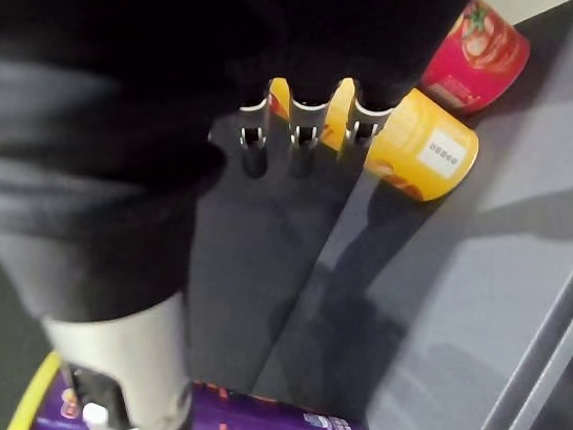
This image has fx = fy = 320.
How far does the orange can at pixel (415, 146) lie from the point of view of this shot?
around 0.219 m
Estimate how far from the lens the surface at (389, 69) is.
around 0.080 m
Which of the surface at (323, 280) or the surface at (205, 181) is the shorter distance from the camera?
the surface at (205, 181)
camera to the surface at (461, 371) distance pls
around 0.172 m
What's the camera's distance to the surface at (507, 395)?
around 0.149 m
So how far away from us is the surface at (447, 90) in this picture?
around 0.243 m
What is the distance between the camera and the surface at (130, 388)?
around 0.071 m
